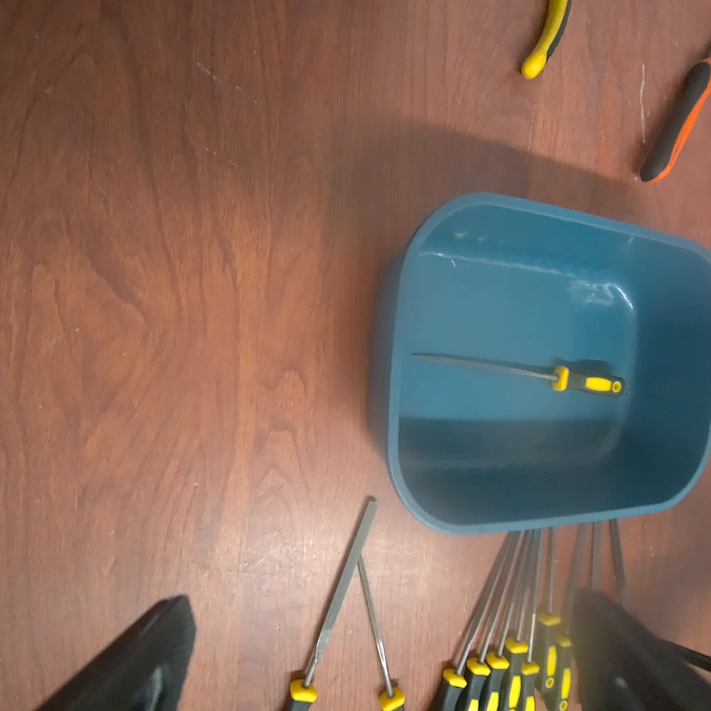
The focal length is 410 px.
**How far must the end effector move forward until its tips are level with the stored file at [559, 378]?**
Roughly 8.1 in.

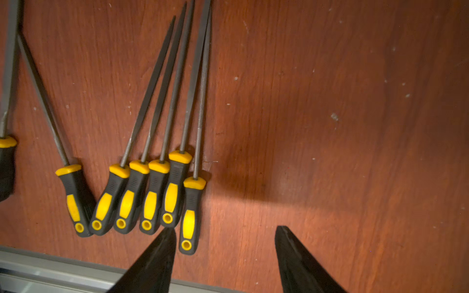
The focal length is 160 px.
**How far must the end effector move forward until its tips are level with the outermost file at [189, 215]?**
Roughly 1.3 in.

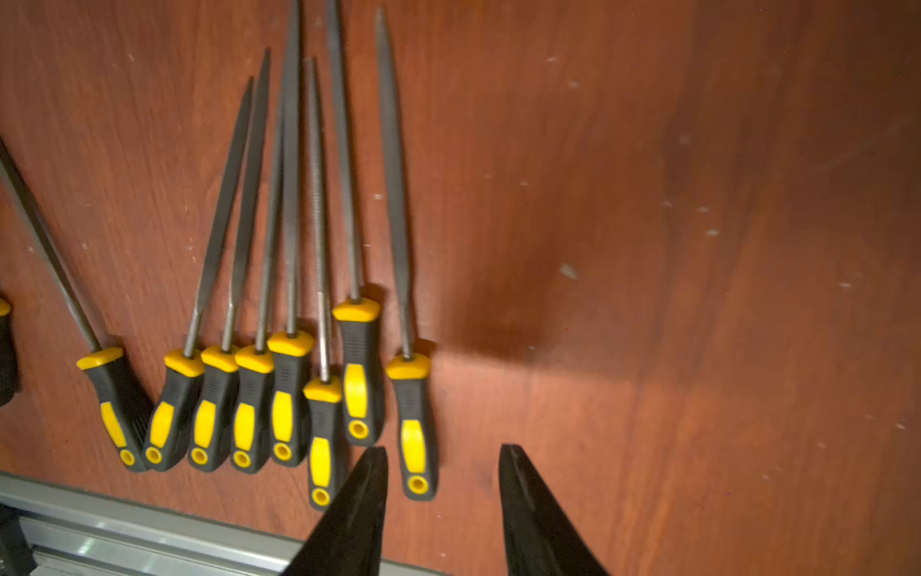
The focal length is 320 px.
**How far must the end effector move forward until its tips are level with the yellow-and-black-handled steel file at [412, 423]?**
Roughly 1.3 in.

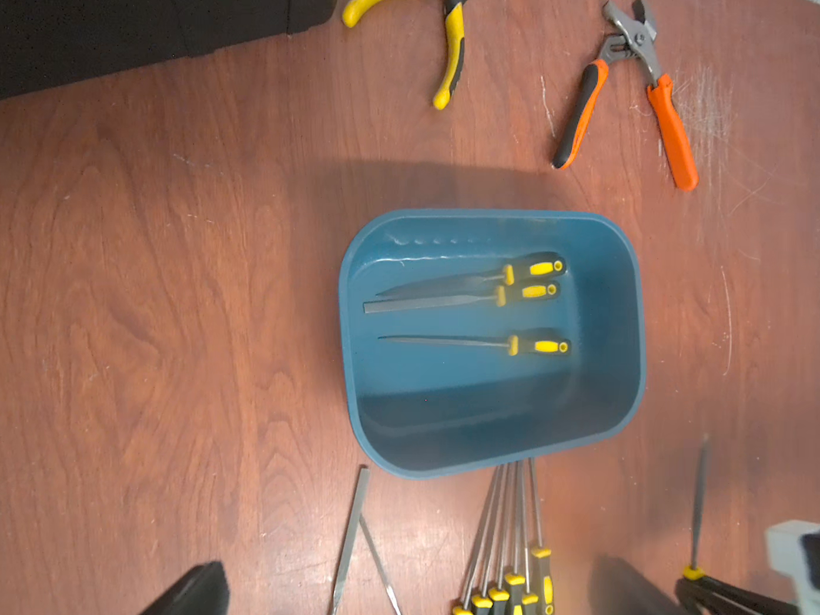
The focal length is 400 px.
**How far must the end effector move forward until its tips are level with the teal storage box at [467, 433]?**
Roughly 7.9 in.

